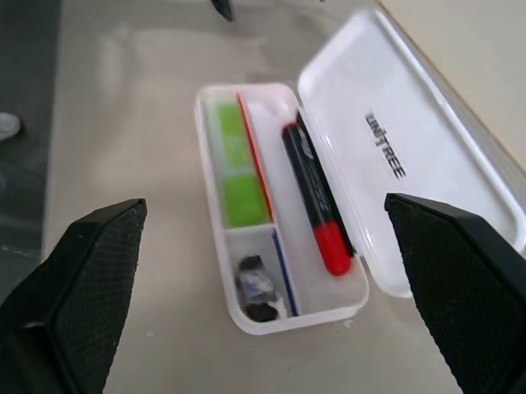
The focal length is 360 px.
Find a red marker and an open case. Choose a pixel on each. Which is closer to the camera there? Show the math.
Red marker: at (316, 197), depth ≈ 25.9 cm
Open case: at (398, 159), depth ≈ 23.2 cm
Compare the depths: 23.2 < 25.9
Answer: open case
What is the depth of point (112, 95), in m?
0.31
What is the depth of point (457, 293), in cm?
7.0
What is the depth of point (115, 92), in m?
0.32
